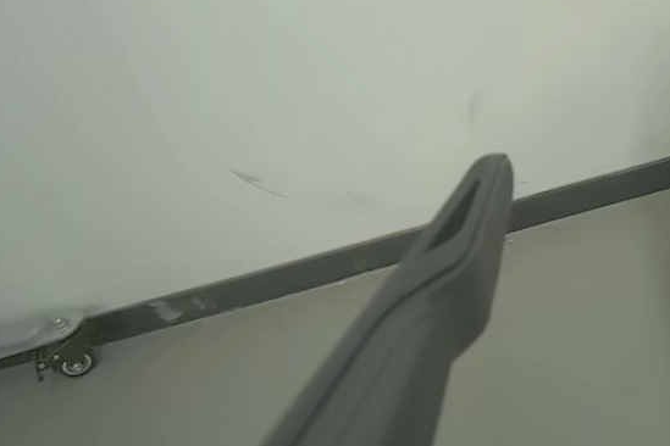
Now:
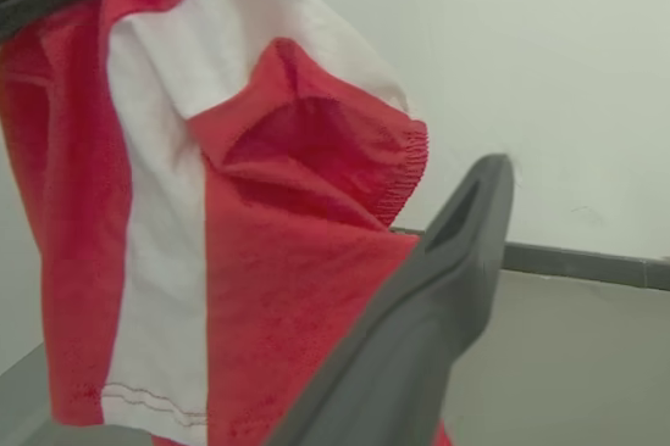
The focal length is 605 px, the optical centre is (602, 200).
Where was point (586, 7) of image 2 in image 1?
out of view
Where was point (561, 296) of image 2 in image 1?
[362, 289]
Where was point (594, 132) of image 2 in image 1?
[313, 107]
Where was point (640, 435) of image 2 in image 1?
[472, 383]
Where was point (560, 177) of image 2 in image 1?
[301, 167]
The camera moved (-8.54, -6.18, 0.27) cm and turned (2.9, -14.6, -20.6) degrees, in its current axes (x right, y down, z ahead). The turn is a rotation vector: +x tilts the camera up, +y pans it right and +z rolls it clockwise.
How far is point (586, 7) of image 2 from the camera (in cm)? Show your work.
In image 1: out of view, so can't triangulate
Depth ≈ 64.7 cm
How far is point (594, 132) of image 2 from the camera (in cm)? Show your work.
In image 1: (313, 107)
Lens distortion: small
With the camera's turn undone = (313, 107) rotated by (-2.9, 14.6, 20.6) degrees = (524, 82)
Disparity in x = 524 − 594 = -70 px
Pixels from centre = 524 − 602 = -78 px
Depth = (focal length × move right − pixels from centre × move ahead) ÷ disparity = (605 × (-8.54) − (-78) × 0.27) ÷ (-70) = (-5166.7 − (-21.06)) ÷ (-70) = -5145.64 ÷ (-70) = 73.5 cm
